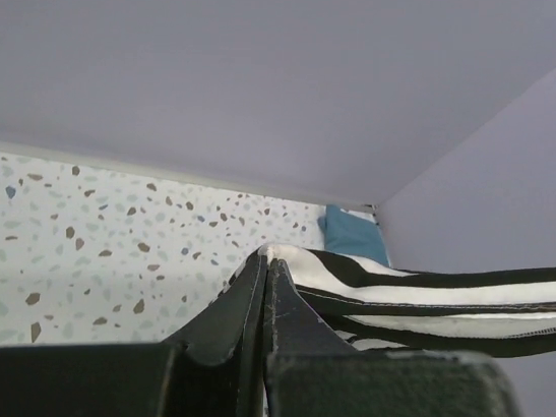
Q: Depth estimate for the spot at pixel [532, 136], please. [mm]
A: 793 mm.
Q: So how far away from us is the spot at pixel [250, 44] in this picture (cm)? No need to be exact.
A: 58 cm.
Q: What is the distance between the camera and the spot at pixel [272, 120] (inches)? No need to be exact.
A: 29 in.
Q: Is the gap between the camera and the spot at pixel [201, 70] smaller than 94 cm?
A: Yes.
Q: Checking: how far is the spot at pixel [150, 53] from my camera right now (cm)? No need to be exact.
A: 56 cm.
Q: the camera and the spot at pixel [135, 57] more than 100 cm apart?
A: No.
